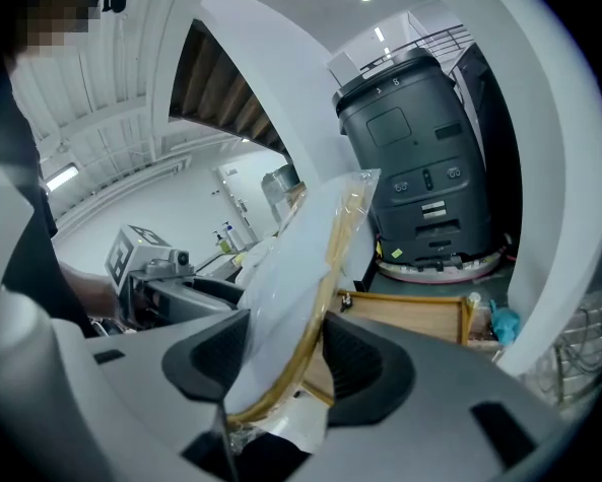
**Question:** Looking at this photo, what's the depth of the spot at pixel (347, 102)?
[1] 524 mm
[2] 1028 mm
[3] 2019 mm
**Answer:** [1]

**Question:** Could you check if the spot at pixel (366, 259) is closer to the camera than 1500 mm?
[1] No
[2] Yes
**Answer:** [2]

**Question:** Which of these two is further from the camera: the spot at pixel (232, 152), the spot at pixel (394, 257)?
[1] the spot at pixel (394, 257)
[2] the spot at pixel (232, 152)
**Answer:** [2]

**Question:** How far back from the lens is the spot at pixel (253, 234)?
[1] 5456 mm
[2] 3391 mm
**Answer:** [2]

